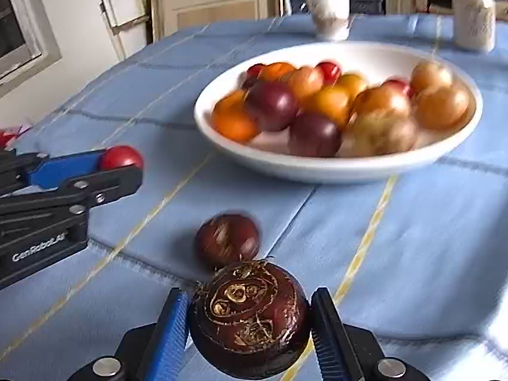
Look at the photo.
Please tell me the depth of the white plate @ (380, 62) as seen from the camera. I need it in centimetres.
37.8 cm

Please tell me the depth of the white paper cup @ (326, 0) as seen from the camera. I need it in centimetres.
48.6 cm

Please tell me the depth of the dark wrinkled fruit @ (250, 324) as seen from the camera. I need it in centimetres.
10.8 cm

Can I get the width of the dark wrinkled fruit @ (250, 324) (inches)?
1.5 in

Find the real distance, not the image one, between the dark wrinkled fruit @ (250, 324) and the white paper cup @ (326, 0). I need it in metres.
0.524 m

